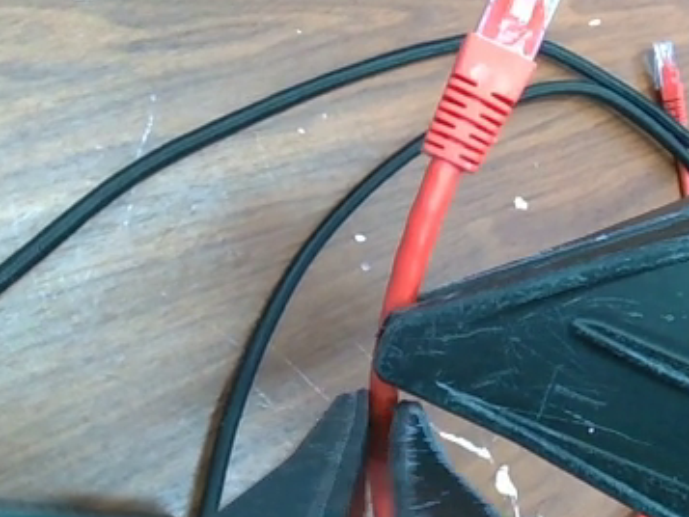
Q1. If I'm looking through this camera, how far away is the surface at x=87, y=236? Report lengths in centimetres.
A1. 23.9 cm

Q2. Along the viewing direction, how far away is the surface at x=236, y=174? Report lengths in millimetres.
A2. 264 mm

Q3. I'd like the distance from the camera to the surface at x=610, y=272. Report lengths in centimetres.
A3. 12.2 cm

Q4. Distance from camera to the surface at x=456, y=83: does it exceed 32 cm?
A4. No

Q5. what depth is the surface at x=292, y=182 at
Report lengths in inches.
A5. 10.8 in

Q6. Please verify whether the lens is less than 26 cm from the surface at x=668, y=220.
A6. Yes

